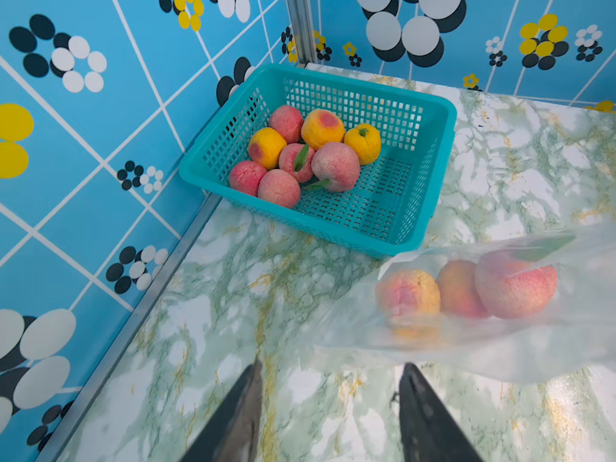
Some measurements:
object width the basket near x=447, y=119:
35 centimetres
